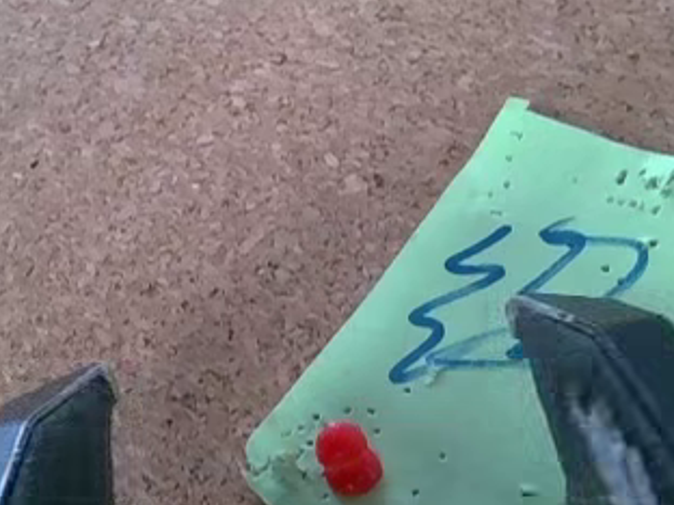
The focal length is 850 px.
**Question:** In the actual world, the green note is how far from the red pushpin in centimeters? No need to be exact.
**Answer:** 2 cm

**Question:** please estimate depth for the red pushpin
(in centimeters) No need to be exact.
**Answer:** 11 cm

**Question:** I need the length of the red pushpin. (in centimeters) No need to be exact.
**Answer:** 1 cm

